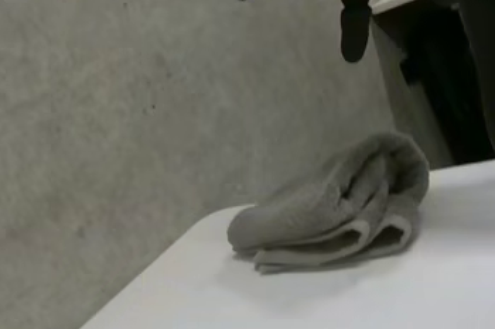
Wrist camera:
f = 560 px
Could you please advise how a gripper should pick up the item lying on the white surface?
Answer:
Pinch a raised fold gently
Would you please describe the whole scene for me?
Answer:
A loosely folded grey towel rests on a white surface with a rounded corner. Beyond the edge is a mottled grey area that looks like a floor, and there are some dark shapes at the upper right.
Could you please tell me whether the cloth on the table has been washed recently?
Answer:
I'm sorry, but I can't tell from the photo when the cloth was last washed.
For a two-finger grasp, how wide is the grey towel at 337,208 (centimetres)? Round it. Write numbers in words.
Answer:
ten centimetres
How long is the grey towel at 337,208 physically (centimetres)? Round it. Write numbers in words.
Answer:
twenty-three centimetres
